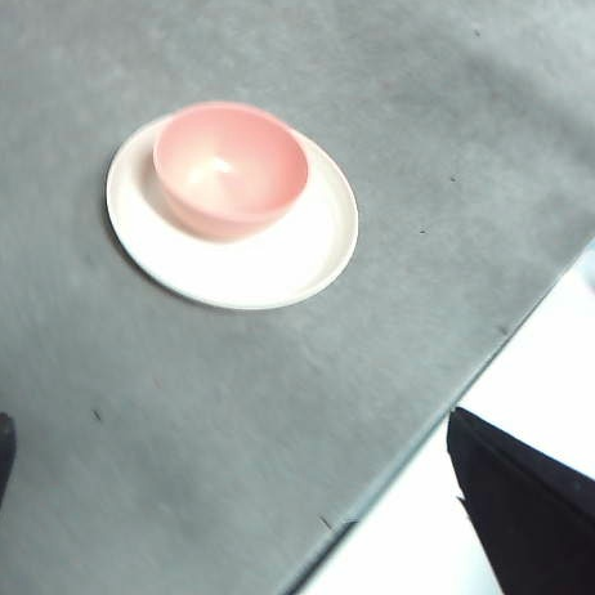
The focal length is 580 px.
Which way must you shift to be aligned with the white plate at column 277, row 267: left or right? Use a full sentence.
Answer: Measured against the claw, the white plate lies right.
The white plate — depth (centimeters)? A rough figure will do. Use a full sentence.
Answer: From the lens, the white plate is about 46 cm away.
What's the depth to the bowl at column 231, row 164 (centimeters)? A rough figure will do. Use a full sentence.
Answer: The bowl lies at roughly 50 cm from the camera.
